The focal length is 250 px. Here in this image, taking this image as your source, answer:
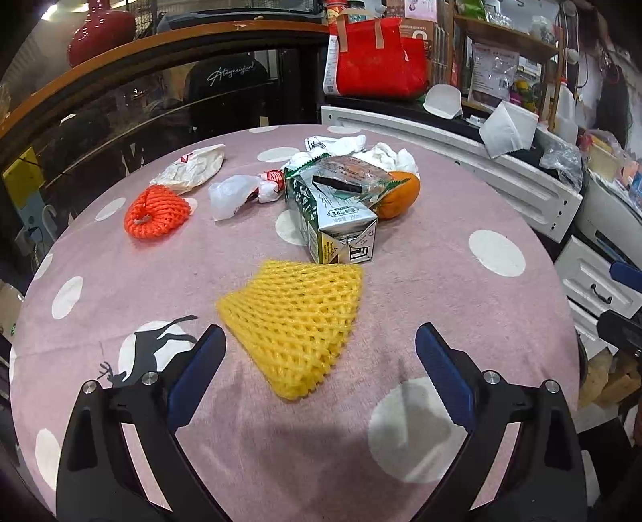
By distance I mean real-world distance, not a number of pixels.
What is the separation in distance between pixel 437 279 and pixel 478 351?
70 millimetres

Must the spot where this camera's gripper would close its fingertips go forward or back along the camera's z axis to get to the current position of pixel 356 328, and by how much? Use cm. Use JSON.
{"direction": "forward", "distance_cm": 2.8}

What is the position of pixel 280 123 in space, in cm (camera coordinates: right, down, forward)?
(-23.6, -77.0, 122.6)

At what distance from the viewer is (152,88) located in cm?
73.6

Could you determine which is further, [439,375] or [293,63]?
[293,63]

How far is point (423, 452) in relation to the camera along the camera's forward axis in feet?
0.319

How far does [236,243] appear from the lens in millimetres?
224

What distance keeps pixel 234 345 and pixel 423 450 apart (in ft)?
0.444

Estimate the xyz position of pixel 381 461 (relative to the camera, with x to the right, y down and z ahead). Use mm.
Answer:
(32, 108, 97)

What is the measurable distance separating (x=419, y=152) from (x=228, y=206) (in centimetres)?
33.4

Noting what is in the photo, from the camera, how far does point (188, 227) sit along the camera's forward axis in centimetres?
24.6

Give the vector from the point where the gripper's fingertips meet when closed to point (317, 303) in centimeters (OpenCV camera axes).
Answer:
(-0.3, -0.7, 2.3)

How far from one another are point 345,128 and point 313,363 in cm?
49.7

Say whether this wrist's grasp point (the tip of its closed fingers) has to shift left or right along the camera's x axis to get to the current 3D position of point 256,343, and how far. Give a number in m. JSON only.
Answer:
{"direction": "left", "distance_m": 0.039}

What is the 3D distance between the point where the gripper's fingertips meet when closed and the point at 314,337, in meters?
0.013

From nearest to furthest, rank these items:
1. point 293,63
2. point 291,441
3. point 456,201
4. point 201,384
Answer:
point 201,384, point 291,441, point 456,201, point 293,63

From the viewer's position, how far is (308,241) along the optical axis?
0.198 metres

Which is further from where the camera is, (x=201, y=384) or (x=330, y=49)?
(x=330, y=49)

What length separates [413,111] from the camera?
1.701 feet

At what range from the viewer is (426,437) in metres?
0.103

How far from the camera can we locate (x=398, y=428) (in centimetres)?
11.0

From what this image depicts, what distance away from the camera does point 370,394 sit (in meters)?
0.127

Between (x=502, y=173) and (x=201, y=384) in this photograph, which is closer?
(x=201, y=384)

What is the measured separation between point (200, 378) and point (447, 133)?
64.6 centimetres

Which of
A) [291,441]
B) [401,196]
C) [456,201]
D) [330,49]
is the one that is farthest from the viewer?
[330,49]

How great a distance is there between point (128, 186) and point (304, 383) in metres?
0.496

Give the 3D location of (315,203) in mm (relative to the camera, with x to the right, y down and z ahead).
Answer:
(-5, -41, 178)
